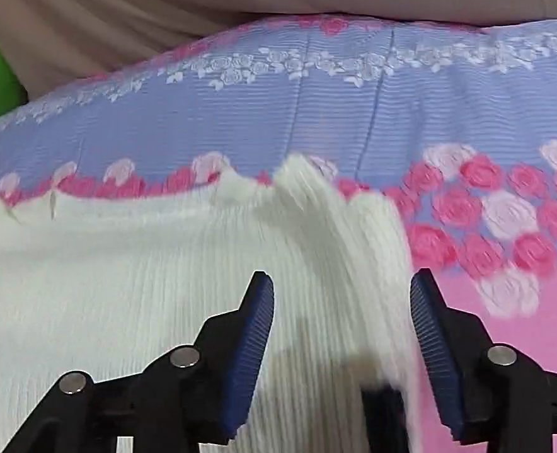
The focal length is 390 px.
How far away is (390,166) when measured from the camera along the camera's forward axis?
10.70 inches

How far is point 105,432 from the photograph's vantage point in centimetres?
7.2

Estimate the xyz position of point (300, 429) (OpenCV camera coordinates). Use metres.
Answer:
(0.006, 0.081, 0.141)

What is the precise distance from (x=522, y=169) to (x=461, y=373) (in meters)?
0.216

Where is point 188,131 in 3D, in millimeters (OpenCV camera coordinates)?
(-90, -89, 367)

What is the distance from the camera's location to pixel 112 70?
1.986ft

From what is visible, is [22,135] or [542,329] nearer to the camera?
[542,329]

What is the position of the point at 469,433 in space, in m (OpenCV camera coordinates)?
(0.036, 0.043, 0.064)

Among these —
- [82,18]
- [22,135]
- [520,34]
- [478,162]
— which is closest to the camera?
[478,162]

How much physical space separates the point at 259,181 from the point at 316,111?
3.48 inches

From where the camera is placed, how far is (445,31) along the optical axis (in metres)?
0.380

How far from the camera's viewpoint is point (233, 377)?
8.2 centimetres

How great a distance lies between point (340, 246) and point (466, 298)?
79 millimetres

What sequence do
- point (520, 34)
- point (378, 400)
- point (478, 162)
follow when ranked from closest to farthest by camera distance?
point (378, 400), point (478, 162), point (520, 34)

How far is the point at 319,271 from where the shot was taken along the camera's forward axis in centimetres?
18.5

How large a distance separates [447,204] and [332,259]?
4.00 inches

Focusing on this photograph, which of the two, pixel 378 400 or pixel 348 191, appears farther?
pixel 348 191

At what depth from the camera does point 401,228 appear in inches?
7.37

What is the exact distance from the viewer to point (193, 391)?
78mm

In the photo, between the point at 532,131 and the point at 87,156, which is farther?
the point at 87,156

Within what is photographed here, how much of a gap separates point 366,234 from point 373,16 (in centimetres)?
36.9

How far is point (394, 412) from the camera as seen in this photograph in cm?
12.7

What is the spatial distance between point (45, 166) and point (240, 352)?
0.432 meters
